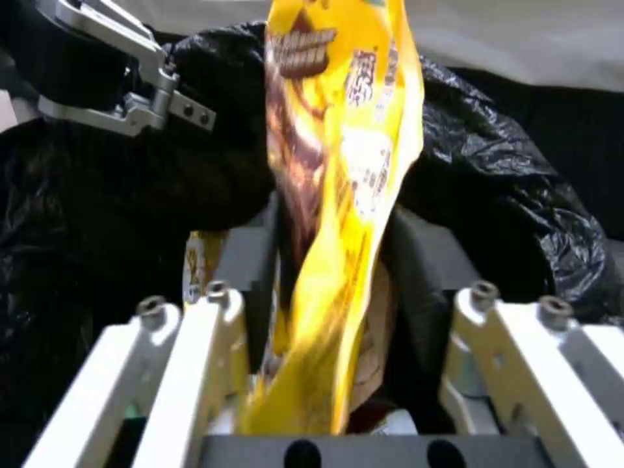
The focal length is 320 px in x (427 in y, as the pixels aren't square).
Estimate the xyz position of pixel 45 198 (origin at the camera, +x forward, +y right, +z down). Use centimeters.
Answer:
(19.8, -16.8, -1.6)

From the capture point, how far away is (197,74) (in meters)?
0.174

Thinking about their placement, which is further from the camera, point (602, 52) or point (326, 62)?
point (602, 52)

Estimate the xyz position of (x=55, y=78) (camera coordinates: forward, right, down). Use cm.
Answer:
(13.3, -10.8, -4.9)

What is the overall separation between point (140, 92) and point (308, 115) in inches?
4.07

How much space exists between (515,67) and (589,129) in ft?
0.328

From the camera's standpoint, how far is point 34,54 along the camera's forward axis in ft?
0.435

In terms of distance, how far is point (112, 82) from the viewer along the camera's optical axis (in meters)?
0.145

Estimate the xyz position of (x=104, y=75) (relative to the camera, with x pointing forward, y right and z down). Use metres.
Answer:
(0.142, -0.093, -0.053)

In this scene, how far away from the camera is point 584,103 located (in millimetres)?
336

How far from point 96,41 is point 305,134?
0.324 feet

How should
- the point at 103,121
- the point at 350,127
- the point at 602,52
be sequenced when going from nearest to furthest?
the point at 350,127
the point at 103,121
the point at 602,52

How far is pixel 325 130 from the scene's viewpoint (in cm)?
10.7

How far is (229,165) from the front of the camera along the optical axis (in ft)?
0.657

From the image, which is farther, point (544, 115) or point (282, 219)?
point (544, 115)

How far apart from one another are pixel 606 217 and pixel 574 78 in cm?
13.9

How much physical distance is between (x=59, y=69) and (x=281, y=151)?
100mm

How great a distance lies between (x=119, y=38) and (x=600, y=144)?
0.449 metres

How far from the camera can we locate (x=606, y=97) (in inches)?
12.87

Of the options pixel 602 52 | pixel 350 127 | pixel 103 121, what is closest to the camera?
pixel 350 127

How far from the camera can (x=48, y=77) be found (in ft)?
0.436

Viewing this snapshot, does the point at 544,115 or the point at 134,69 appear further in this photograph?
the point at 544,115

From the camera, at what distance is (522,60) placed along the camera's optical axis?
323mm
